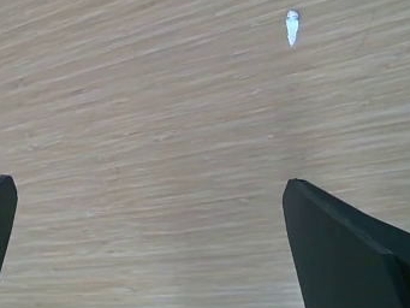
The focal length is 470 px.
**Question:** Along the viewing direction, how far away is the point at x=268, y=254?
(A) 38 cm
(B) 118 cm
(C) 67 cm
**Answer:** (A) 38 cm

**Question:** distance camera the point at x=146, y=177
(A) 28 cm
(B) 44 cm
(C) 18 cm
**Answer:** (B) 44 cm

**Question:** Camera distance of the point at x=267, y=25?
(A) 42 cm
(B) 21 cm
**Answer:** (A) 42 cm

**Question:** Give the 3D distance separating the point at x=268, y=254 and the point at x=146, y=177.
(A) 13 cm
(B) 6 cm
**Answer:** (A) 13 cm

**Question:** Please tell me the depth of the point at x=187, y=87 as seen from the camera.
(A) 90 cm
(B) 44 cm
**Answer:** (B) 44 cm

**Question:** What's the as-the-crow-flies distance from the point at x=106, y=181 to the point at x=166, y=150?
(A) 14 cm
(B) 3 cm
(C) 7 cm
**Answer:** (C) 7 cm

